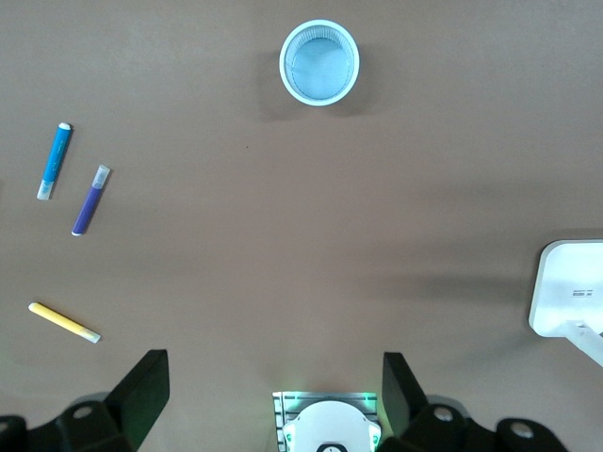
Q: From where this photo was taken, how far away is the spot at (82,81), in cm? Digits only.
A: 52.5
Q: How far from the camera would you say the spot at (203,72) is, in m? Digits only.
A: 0.510
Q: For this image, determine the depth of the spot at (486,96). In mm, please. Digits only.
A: 496
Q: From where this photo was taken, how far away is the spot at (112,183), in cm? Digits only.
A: 57.3
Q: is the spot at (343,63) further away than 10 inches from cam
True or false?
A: True
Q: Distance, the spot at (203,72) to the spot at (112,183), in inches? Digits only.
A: 9.0
